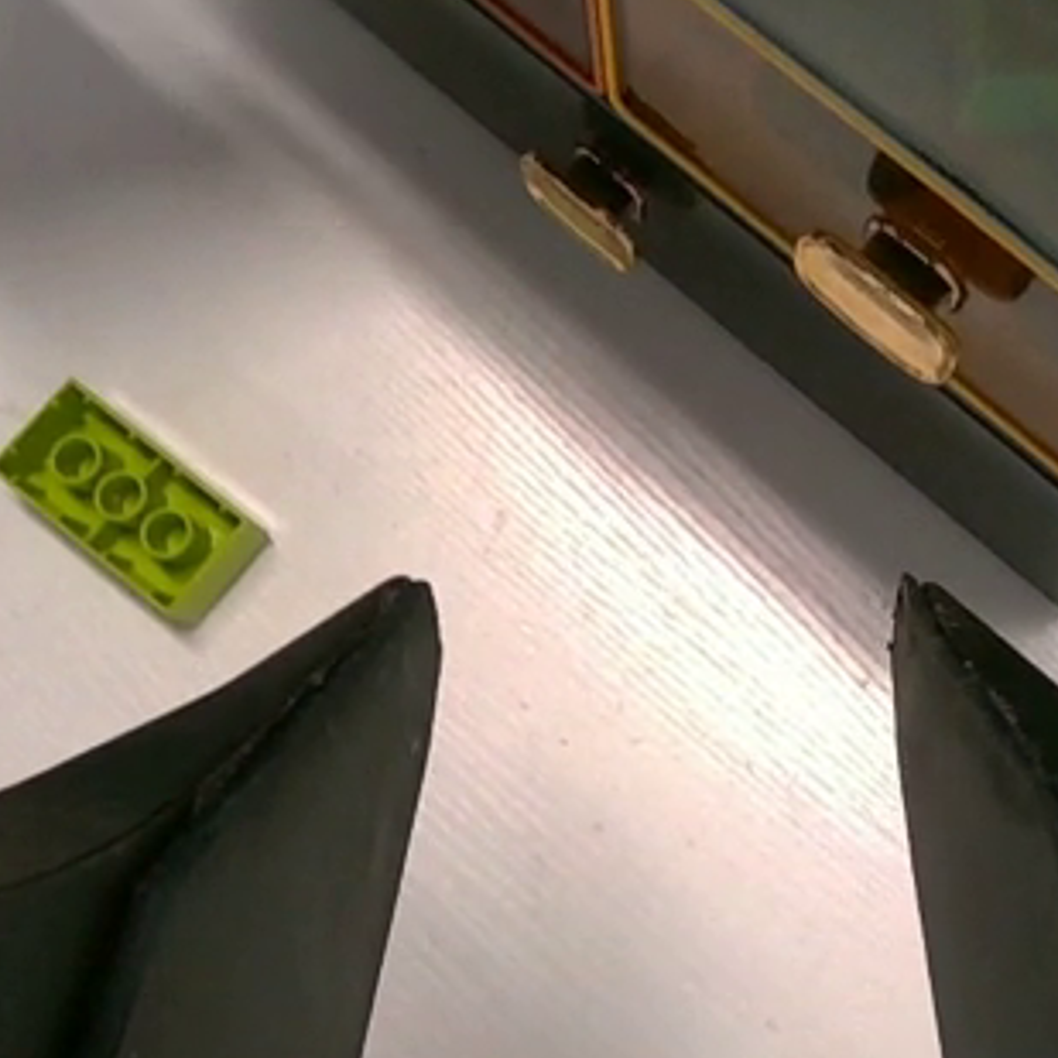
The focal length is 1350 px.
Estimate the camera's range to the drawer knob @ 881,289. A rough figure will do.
25 cm
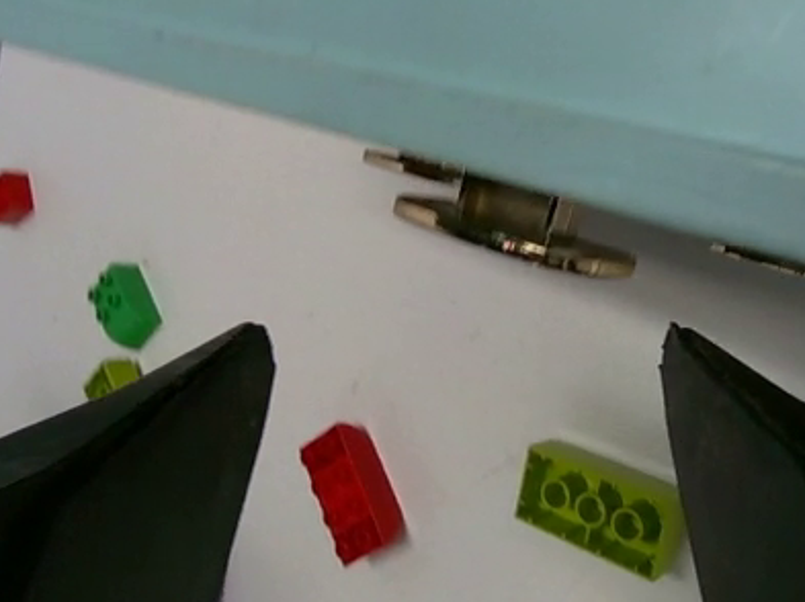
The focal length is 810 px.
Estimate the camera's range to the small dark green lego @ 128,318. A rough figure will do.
50 cm
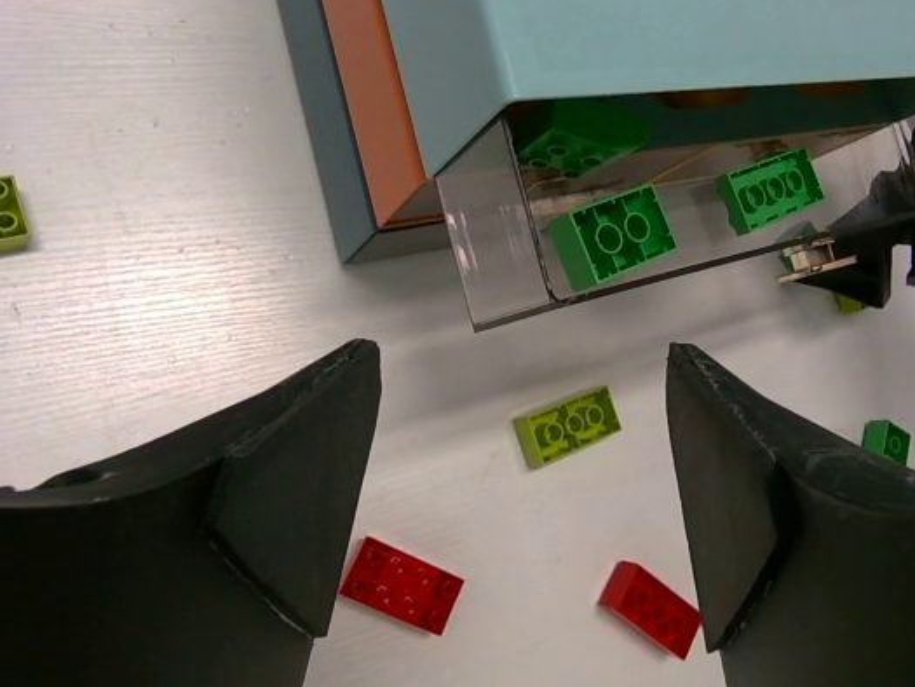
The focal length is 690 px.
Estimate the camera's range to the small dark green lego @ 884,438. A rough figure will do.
57 cm
